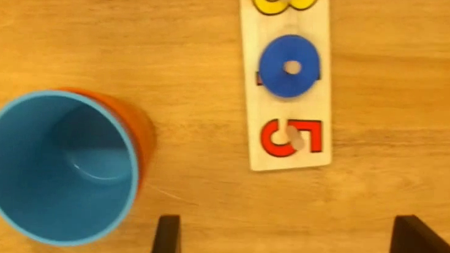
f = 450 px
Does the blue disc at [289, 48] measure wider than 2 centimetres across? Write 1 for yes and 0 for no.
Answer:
1
